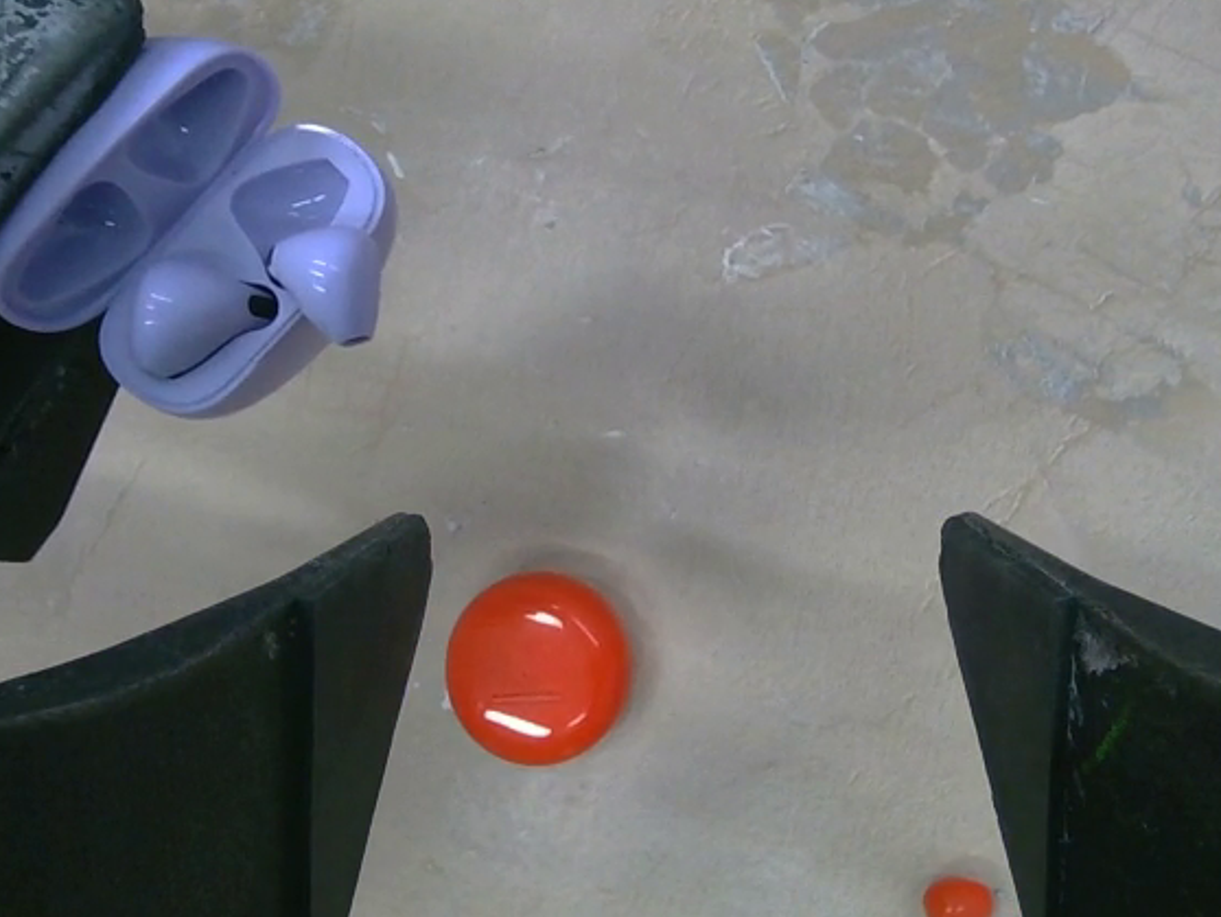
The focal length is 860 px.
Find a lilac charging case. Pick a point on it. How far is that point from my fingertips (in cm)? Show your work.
Where the fingertips would meet: at (684, 534), depth ~ 15.0 cm
Lilac charging case: at (178, 169), depth ~ 11.9 cm
Ahead = object depth - fingertip depth = 11.9 - 15.0 = -3.1 cm
Right of the fingertips ~ -7.0 cm
Down from the fingertips ~ -5.4 cm
Total distance = sqrt(ahead**2 + right**2 + down**2) = sqrt((-3.1)**2 + (-7.0)**2 + (-5.4)**2) = 9.4 cm
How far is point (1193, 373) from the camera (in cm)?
21.4
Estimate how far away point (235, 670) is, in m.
0.087
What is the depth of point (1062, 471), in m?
0.218
